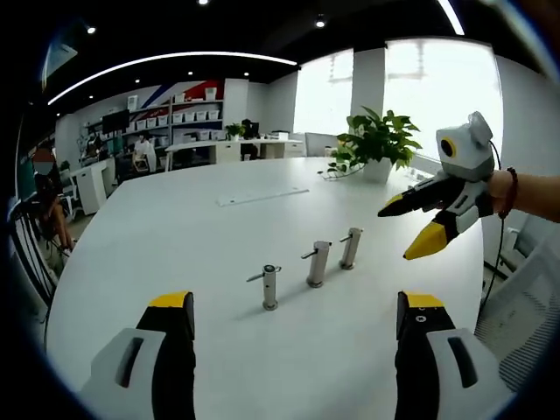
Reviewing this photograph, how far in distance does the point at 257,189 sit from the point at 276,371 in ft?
1.721

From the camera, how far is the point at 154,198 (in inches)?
19.15

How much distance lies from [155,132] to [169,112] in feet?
2.103

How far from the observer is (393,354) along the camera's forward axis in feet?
0.446

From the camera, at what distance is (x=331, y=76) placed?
2.901 m

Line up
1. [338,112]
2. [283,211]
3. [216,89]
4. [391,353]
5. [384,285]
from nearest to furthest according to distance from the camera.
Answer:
[391,353] → [384,285] → [283,211] → [338,112] → [216,89]

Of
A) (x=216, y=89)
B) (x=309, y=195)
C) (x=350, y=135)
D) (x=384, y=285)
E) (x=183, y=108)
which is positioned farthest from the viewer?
(x=216, y=89)

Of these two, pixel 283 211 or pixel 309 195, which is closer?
pixel 283 211

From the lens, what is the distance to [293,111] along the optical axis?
411.3 cm

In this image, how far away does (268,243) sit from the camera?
32.7 centimetres

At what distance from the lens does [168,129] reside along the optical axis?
370.7 centimetres

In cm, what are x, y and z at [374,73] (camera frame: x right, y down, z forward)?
(127.4, -213.5, 203.6)

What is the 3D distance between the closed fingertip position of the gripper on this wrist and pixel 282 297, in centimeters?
11.7

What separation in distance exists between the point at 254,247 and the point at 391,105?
2801 mm

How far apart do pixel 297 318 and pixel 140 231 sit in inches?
14.80

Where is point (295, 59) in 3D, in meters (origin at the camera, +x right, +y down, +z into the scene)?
(0.106, -3.787, 3.398)

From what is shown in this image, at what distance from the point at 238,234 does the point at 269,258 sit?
0.093 metres

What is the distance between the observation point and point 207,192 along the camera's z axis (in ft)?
1.784

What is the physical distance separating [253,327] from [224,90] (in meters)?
5.733

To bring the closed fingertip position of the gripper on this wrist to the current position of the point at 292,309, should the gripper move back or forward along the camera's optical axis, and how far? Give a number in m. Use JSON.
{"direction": "forward", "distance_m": 0.088}

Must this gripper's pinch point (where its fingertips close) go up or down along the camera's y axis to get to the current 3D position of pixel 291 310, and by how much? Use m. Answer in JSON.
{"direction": "down", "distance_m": 0.059}

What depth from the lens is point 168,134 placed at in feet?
12.318

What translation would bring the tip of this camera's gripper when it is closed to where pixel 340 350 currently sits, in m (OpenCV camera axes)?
(0.049, 0.087, 0.036)

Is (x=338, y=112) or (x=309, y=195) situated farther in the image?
(x=338, y=112)

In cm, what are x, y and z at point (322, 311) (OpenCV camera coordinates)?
(3.9, 12.0, 20.3)

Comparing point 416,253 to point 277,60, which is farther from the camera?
point 277,60

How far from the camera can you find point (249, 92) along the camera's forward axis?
472.3 centimetres
